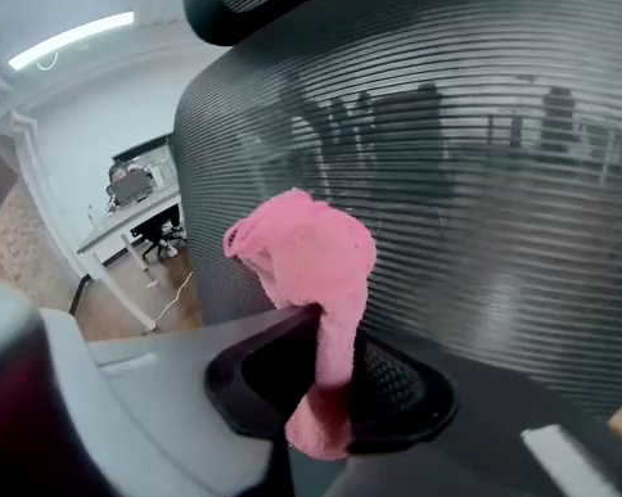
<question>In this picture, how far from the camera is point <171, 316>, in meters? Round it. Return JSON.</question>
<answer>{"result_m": 1.33}</answer>
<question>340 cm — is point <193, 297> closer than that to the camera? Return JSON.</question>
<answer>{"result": true}</answer>
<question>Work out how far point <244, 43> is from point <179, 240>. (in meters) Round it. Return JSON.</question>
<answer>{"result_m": 2.68}</answer>
